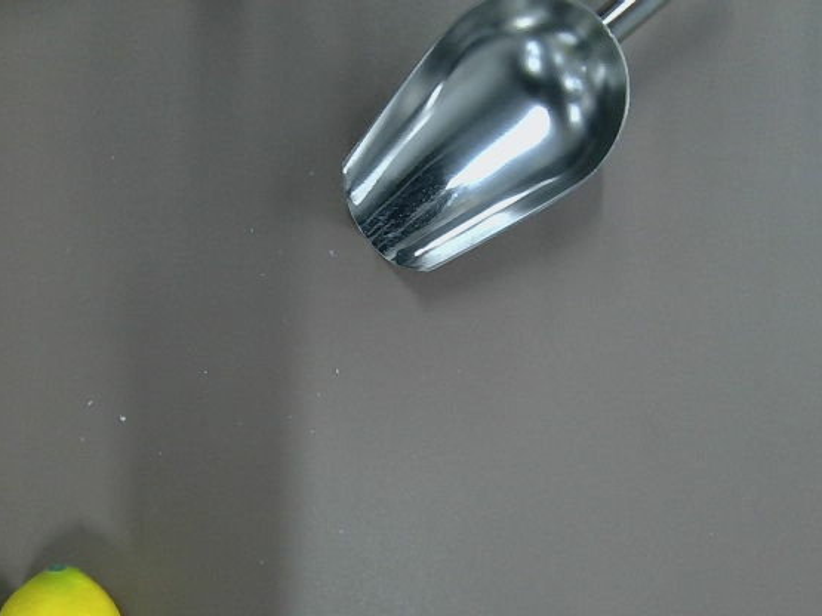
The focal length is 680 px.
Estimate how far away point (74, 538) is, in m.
0.373
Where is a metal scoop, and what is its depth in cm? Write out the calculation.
Pixel: (508, 114)
Edges: (438, 41), (579, 183)
Size in the image = √((579 − 438)² + (183 − 41)²) = 200 px
True size ≈ 9.7 cm
Distance = focal length × true size ÷ size in the image = 680 × 9.7 ÷ 200 = 33.0 cm
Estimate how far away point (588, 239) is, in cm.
36.6
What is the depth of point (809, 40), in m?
0.362
